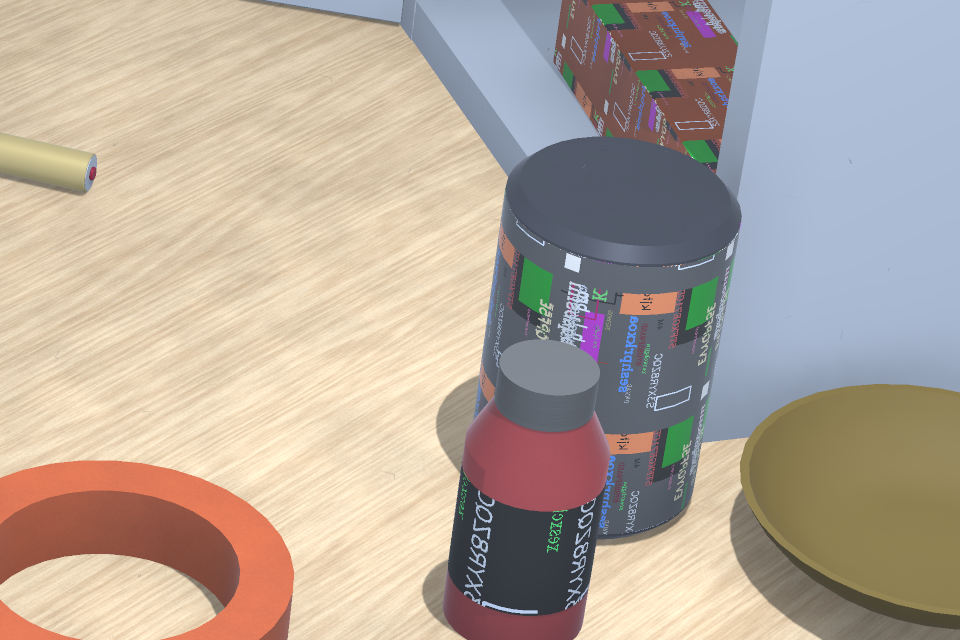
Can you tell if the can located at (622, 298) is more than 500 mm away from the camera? yep
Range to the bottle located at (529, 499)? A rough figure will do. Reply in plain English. Relative to the camera, the bottle located at (529, 499) sits at a depth of 1106 mm.
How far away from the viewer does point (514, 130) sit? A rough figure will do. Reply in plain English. The range from the camera to point (514, 130) is 1376 mm.
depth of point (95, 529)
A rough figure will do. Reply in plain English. Point (95, 529) sits 1150 mm from the camera.
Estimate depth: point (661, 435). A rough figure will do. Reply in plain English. Point (661, 435) has a depth from the camera of 1173 mm.
